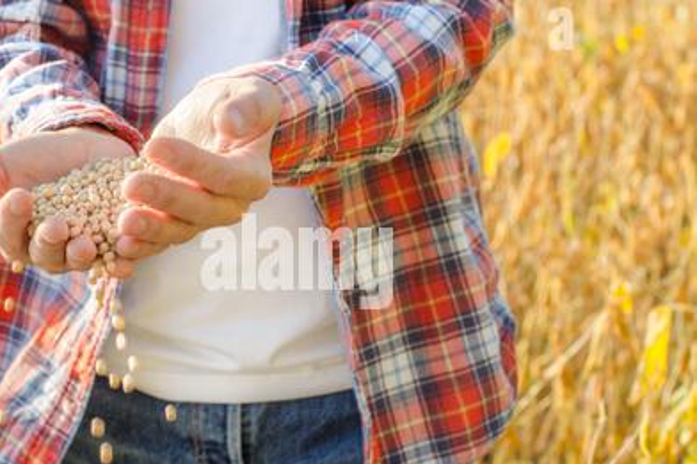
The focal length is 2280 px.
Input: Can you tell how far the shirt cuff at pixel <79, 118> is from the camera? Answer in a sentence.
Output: Seen from the camera, the shirt cuff at pixel <79, 118> lies at a depth of 1.83 metres.
